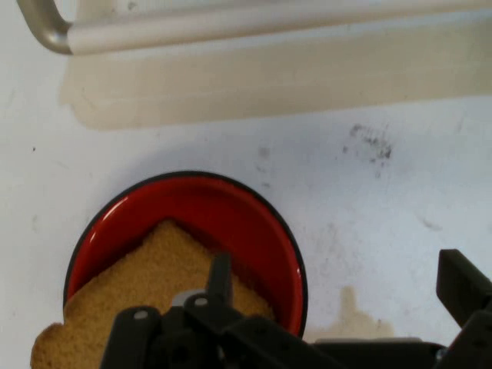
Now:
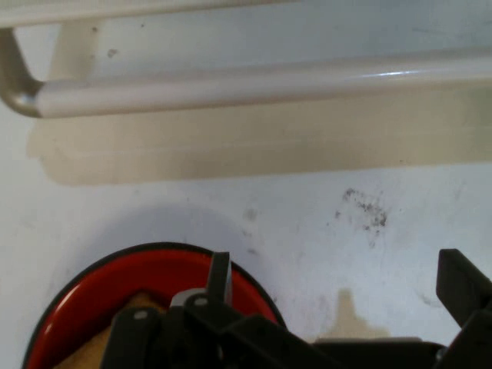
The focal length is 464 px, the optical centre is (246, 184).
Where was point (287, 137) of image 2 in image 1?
[297, 79]
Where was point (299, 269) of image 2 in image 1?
[309, 199]
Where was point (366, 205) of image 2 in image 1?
[372, 139]
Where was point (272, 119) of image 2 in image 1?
[283, 63]
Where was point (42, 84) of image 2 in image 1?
[71, 24]
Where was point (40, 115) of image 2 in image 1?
[70, 52]
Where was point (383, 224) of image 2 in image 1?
[387, 157]
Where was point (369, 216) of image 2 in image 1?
[375, 149]
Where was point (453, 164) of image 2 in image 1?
[456, 98]
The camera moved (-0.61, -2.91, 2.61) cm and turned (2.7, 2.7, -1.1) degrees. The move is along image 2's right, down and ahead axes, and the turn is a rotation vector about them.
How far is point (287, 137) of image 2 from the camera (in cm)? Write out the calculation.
In image 1: (297, 79)
Lens distortion: small
Corrected for the turn = (297, 79) rotated by (-2.7, -2.7, 1.1) degrees = (276, 103)
Disparity in y = 103 - 137 = -34 px
Pixels from centre = 103 - 184 = -81 px
Depth = (focal length × move down - pixels from centre × move ahead) / disparity = (464 × (-2.91) - (-81) × 2.61) / (-34) = (-1350.24 - (-211.41)) / (-34) = -1138.83 / (-34) = 33.5 cm
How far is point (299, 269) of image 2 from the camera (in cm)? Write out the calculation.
In image 1: (309, 199)
Lens distortion: small
Corrected for the turn = (309, 199) rotated by (-2.7, -2.7, 1.1) degrees = (286, 222)
Disparity in y = 222 - 269 = -47 px
Pixels from centre = 222 - 184 = 38 px
Depth = (focal length × move down - pixels from centre × move ahead) / disparity = (464 × (-2.91) - 38 × 2.61) / (-47) = (-1350.24 - 99.18) / (-47) = -1449.42 / (-47) = 30.8 cm
